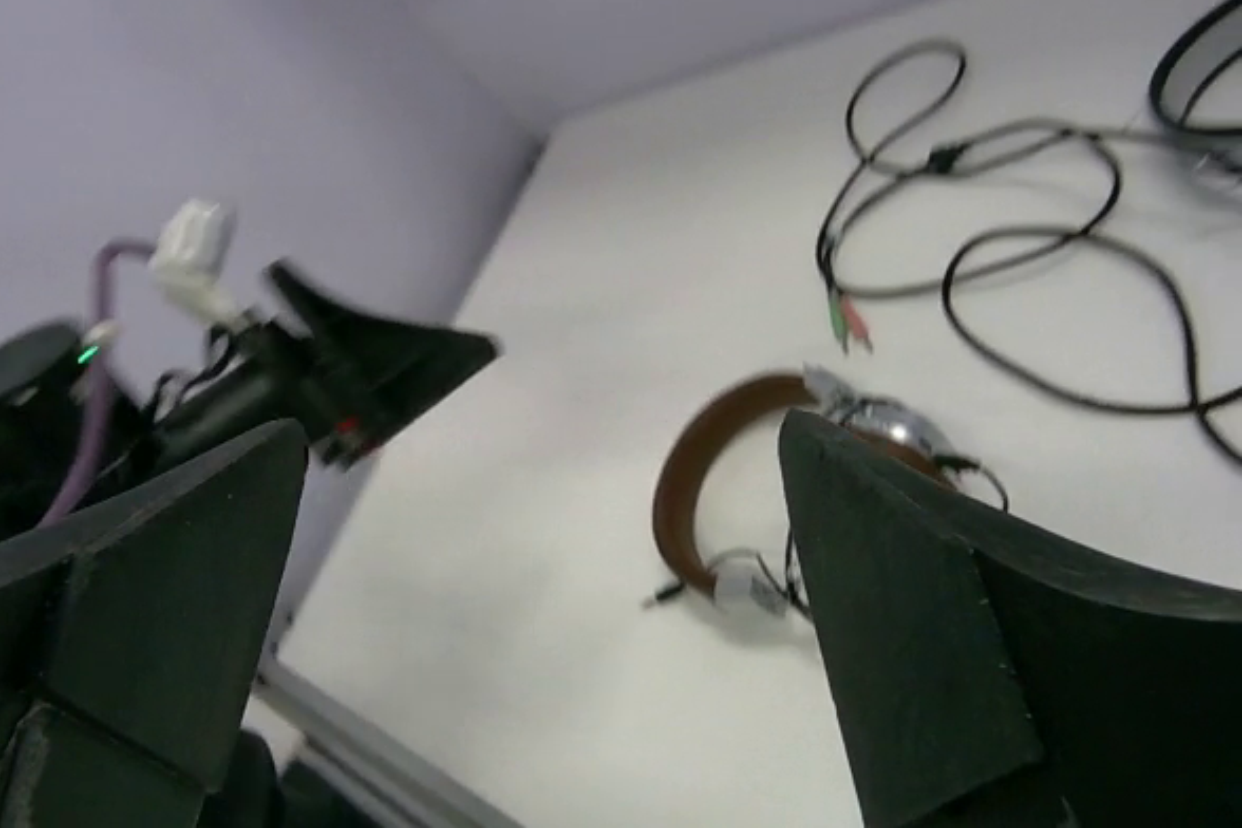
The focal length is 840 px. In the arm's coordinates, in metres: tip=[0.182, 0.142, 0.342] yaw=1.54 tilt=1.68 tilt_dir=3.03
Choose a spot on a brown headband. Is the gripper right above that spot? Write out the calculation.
Brown headband: at (761, 396)
Where the gripper would land: below the picture
Error right in the picture: about -0.086 m
Error up in the picture: about 0.285 m
Picture right, in the arm's axes = (cos(yaw), sin(yaw)) = (cos(1.54), sin(1.54)) = (0.031, 1.000)
Picture up, in the arm's axes = (-sin(yaw), cos(yaw)) = (-1.000, 0.031)
Move = error right * picture right + error up * picture up = -0.086 * (0.031, 1.000) + 0.285 * (-1.000, 0.031) = (-0.288, -0.077) m
Goal = tip + move = (0.182, 0.142) + (-0.288, -0.077) = (-0.106, 0.065) m
Distance to move = sqrt((-0.288)^2 + (-0.077)^2) = 0.298 m
Lined up (within 0.02 m)? 0.298 >= 0.02, so no
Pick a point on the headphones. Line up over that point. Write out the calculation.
Headphones: at (738, 579)
Where the gripper would land: below the picture
Error right in the picture: about -0.121 m
Error up in the picture: about 0.157 m
Picture right, in the arm's axes = (cos(yaw), sin(yaw)) = (cos(1.54), sin(1.54)) = (0.031, 1.000)
Picture up, in the arm's axes = (-sin(yaw), cos(yaw)) = (-1.000, 0.031)
Move = error right * picture right + error up * picture up = -0.121 * (0.031, 1.000) + 0.157 * (-1.000, 0.031) = (-0.161, -0.116) m
Goal = tip + move = (0.182, 0.142) + (-0.161, -0.116) = (0.021, 0.026) m
Distance to move = sqrt((-0.161)^2 + (-0.116)^2) = 0.198 m
Lined up before the move (within 0.02 m)? 0.198 >= 0.02, so no
